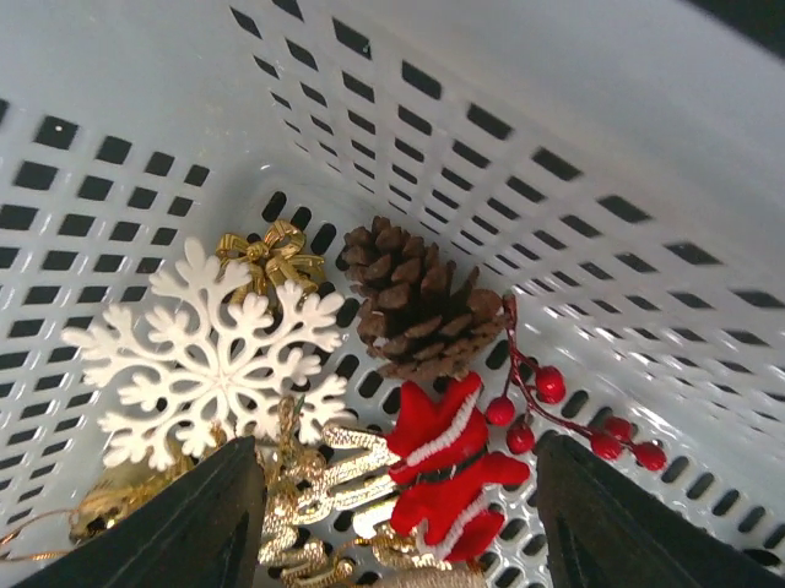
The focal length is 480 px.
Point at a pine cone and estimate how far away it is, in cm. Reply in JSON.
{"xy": [415, 299], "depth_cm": 12.3}
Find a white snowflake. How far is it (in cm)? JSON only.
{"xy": [212, 355], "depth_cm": 14.3}
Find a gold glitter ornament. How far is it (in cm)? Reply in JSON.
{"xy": [331, 484], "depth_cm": 15.9}
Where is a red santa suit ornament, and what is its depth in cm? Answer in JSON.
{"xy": [456, 473], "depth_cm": 14.1}
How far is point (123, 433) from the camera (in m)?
0.147
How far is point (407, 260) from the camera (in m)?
0.125
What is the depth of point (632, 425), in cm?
14.7
